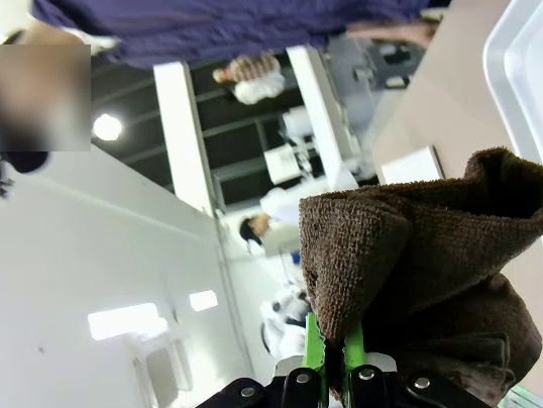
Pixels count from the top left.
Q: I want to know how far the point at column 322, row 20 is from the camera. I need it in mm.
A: 529 millimeters
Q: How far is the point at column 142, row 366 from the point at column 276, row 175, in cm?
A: 313.3 centimeters
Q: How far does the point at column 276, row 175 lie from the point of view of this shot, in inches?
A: 197.4 inches
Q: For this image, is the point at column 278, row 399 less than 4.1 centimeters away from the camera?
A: nope
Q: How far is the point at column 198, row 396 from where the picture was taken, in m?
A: 3.382 meters
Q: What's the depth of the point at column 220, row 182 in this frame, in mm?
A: 6077 millimeters
